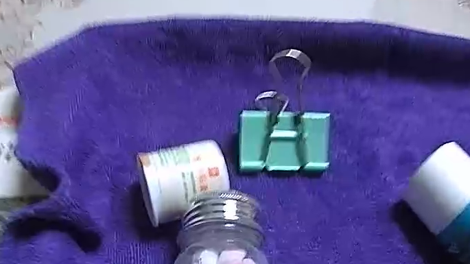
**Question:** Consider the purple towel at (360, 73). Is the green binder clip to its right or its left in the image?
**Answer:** left

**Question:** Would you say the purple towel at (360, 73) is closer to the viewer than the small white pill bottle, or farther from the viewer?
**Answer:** farther

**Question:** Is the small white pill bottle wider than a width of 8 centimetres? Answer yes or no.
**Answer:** No

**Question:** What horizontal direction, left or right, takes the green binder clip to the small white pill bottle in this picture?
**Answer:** left

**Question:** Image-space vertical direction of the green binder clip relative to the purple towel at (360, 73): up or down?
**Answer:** down

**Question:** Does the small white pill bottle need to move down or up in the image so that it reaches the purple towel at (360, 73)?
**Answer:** up

